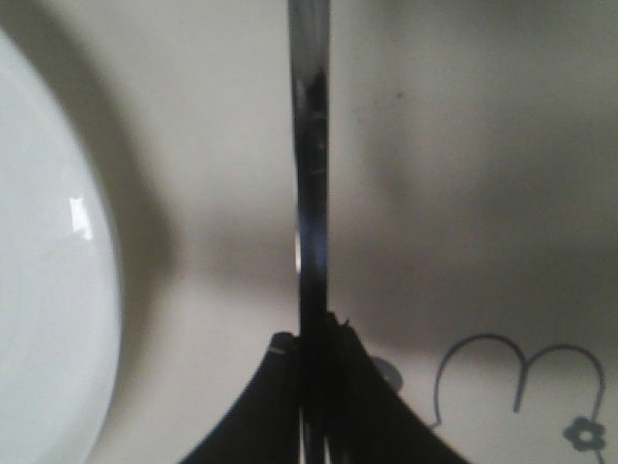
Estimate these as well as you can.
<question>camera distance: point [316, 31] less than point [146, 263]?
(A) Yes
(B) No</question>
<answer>A</answer>
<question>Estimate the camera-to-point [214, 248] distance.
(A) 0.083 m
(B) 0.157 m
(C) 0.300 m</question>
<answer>B</answer>
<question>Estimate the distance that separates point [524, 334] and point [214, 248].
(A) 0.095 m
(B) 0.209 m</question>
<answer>A</answer>
